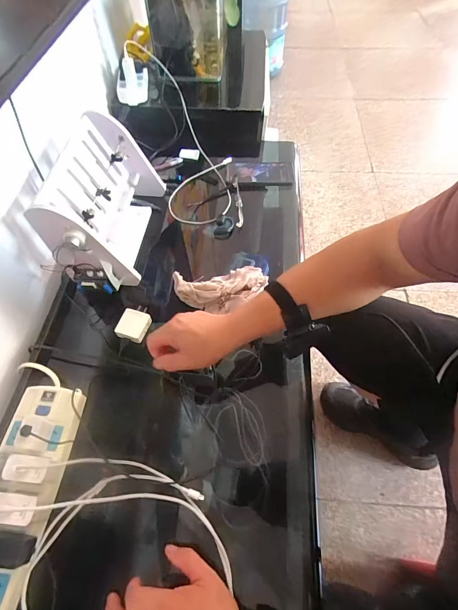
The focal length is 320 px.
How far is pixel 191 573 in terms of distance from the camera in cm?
37.2

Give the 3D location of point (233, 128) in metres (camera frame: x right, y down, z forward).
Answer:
(0.013, -0.478, 0.876)

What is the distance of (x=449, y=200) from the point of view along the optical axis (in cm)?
31.2

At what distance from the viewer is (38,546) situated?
0.39m

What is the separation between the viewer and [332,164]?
1.35m

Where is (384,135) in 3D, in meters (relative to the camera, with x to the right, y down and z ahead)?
(0.702, -0.766, 1.466)

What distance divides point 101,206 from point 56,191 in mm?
111

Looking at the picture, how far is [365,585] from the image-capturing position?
0.64m

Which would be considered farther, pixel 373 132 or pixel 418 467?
pixel 373 132

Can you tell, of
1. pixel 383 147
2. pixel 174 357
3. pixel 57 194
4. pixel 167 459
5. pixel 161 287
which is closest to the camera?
pixel 174 357

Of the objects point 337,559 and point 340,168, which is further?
point 340,168

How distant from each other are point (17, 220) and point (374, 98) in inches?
70.00

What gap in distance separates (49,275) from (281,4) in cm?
167.0

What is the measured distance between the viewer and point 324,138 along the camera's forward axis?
4.711ft

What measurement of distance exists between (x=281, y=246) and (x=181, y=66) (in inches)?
21.22

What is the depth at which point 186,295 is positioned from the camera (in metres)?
0.58

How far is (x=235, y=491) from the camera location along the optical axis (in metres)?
0.63

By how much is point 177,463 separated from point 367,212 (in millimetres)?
1061

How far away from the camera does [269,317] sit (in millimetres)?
430

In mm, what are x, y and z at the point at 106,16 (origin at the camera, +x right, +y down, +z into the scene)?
(-300, -709, 796)

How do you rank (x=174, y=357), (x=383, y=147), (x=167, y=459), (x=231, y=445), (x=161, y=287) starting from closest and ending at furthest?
(x=174, y=357)
(x=167, y=459)
(x=231, y=445)
(x=161, y=287)
(x=383, y=147)

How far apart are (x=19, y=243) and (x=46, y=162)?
0.18 m

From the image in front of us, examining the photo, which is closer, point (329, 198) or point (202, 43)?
point (202, 43)
